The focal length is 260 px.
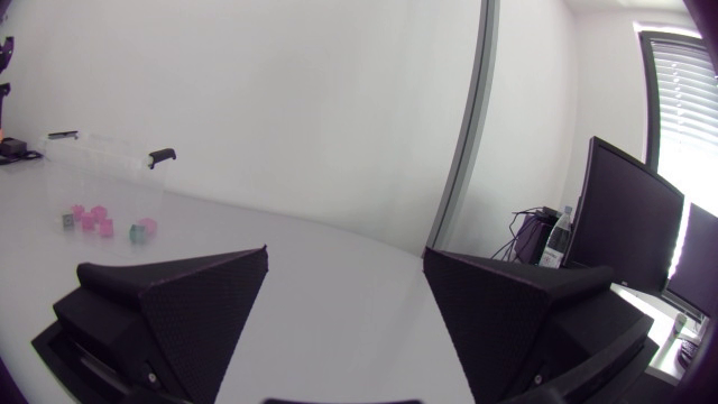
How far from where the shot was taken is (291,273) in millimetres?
468

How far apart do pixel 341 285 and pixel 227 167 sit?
0.502 metres

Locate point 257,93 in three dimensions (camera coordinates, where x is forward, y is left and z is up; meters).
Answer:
(0.697, 0.275, 0.288)

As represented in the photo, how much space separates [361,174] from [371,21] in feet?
1.769

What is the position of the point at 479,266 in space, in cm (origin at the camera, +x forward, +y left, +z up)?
(6.5, -3.8, -2.3)

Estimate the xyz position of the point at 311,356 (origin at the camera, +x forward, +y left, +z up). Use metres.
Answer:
(0.272, 0.048, -0.212)

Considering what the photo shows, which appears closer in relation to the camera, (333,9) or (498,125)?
(333,9)

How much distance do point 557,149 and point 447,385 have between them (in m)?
1.656

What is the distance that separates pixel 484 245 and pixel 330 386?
117.1 cm

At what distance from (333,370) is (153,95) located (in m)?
0.851

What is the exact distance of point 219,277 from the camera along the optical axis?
0.065 metres

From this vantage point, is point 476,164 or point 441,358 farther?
point 476,164

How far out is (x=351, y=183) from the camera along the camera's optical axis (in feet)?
2.792

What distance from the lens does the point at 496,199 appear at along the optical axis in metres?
1.111

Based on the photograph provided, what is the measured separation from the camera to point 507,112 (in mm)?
1030

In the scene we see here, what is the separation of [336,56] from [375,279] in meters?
0.663

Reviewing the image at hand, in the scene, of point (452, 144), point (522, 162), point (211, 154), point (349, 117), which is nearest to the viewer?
point (211, 154)

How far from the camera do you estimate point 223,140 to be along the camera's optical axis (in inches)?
27.41

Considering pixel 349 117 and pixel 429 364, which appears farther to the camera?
pixel 349 117

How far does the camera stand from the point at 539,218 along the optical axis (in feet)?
2.728

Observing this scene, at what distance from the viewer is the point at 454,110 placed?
0.912 meters

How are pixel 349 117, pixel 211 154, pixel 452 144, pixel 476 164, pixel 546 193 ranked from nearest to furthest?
pixel 211 154
pixel 349 117
pixel 452 144
pixel 476 164
pixel 546 193

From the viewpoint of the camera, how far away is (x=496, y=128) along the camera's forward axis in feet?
3.357
